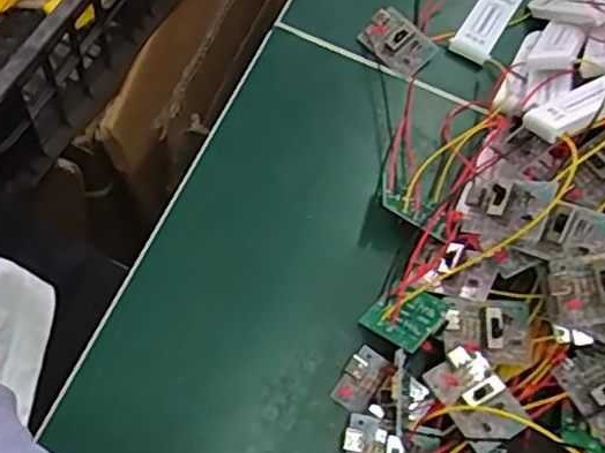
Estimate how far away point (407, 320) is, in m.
0.297
